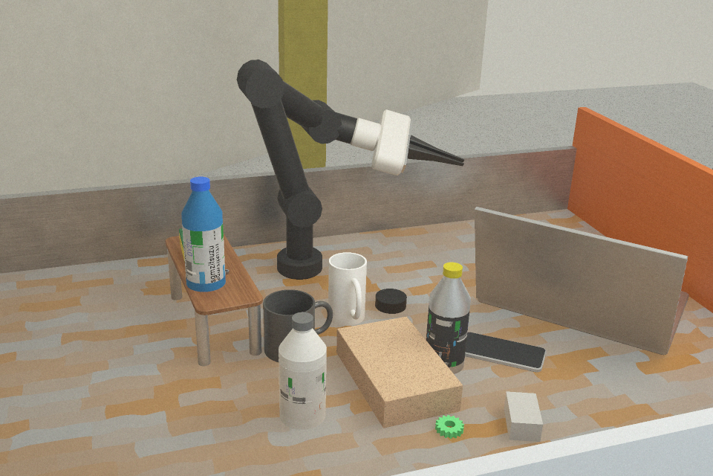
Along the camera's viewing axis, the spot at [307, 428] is 1.14 meters out.
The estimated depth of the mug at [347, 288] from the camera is 1.37 meters.
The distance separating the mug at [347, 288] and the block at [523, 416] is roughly 0.39 meters.
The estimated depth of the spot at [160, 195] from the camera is 1.57 meters.
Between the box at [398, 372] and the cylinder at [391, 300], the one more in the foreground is the box.
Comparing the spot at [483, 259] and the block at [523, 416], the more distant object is the spot at [483, 259].
